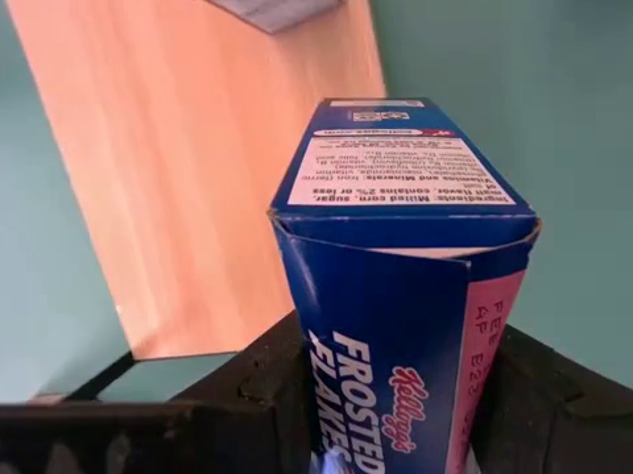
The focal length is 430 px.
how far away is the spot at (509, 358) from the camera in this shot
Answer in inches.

2.7 inches

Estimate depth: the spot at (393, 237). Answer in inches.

2.3 inches

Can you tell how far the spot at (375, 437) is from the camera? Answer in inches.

2.9 inches

